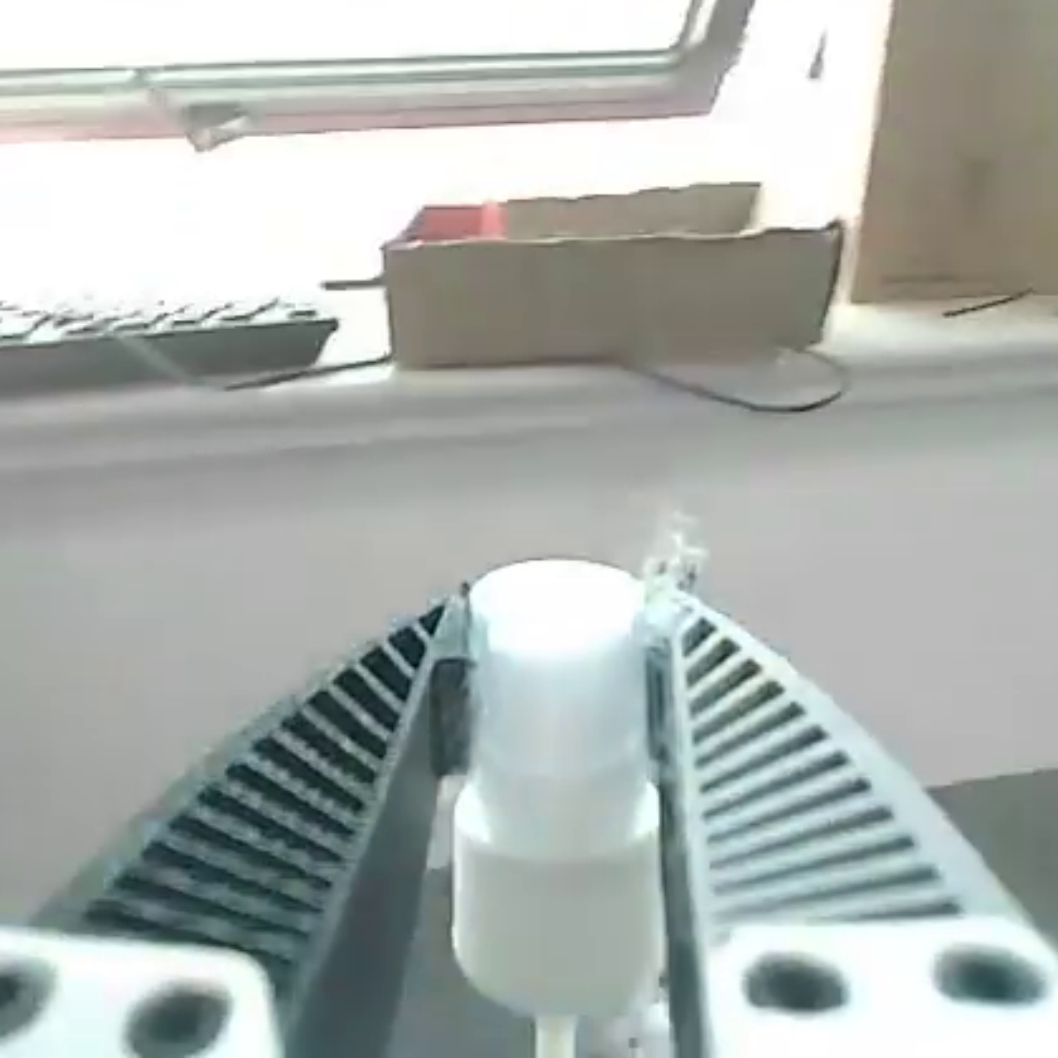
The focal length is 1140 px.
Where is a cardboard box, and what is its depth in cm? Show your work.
Position in the image: (650, 276)
Edges: (387, 285), (836, 267)
Size in the image = √((836 - 387)² + (285 - 267)²) = 449 px
Real size ≈ 19.4 cm
Depth = focal length · real size / size in the image = 1140 · 19.4 / 449 = 49.3 cm
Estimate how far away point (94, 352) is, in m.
0.470
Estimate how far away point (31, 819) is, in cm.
52.5
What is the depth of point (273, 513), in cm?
50.6
